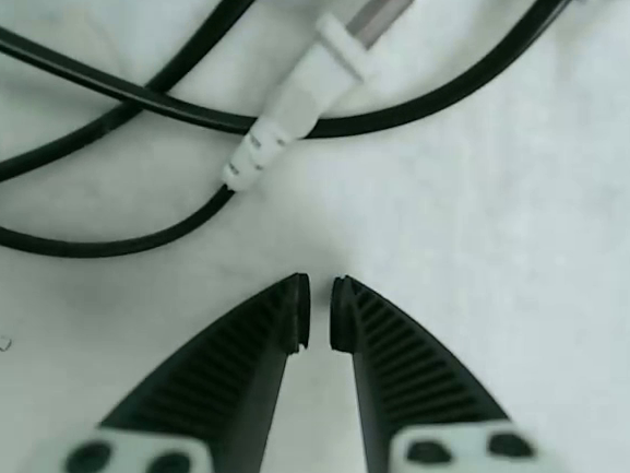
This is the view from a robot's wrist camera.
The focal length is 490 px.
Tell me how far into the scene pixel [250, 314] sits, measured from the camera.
around 10.9 cm
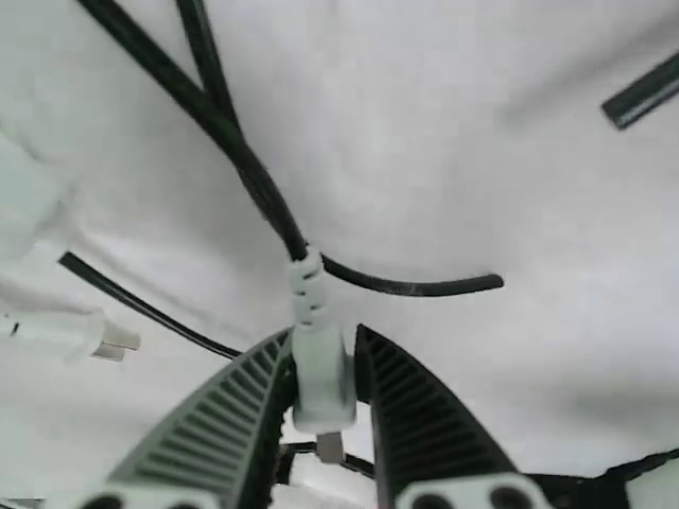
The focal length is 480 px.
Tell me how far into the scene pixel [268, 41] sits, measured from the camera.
around 11.1 cm
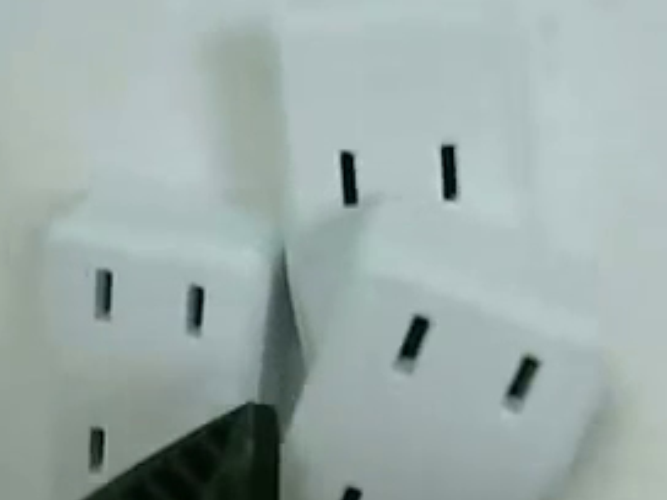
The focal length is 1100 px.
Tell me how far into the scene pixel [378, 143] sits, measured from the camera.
around 13.7 cm
